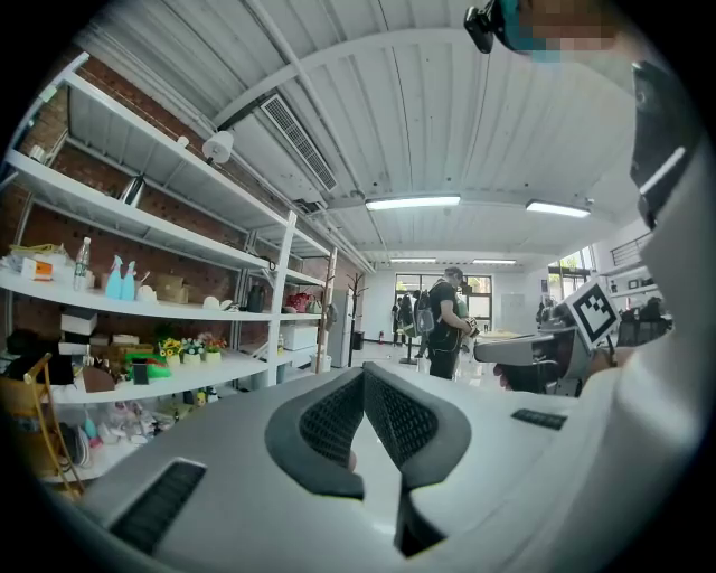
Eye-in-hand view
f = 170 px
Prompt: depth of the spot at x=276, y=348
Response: From the lens, the spot at x=276, y=348 is about 137 cm away.

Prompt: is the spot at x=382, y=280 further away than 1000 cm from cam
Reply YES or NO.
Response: NO

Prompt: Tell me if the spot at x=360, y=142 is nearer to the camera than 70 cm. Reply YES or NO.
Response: NO

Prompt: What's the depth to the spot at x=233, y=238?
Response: The distance between the lens and the spot at x=233, y=238 is 149 cm.

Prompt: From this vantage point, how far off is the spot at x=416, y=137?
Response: The camera's distance to the spot at x=416, y=137 comes out to 139 cm.

